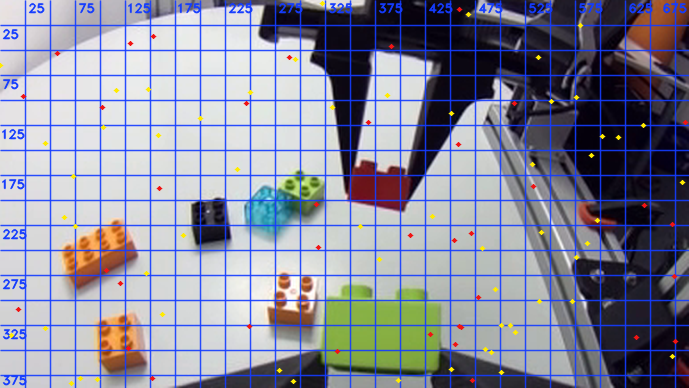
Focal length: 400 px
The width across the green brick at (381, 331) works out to 2.0 cm.
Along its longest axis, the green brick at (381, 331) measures 3.3 cm.
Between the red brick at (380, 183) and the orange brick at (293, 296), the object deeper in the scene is the orange brick.
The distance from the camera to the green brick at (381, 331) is 10.9 cm.
